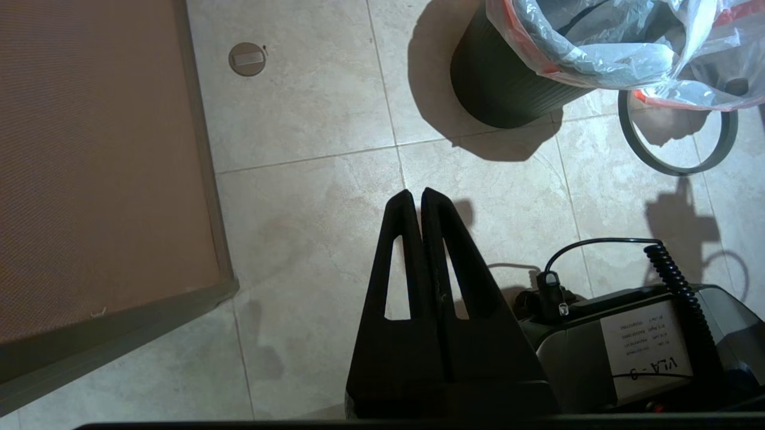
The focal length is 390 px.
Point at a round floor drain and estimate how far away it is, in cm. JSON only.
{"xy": [245, 55], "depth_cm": 65.7}
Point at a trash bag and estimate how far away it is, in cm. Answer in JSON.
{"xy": [673, 46], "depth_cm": 45.0}
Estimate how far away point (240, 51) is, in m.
0.66
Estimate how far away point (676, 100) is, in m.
0.71
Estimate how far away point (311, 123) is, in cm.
66.6
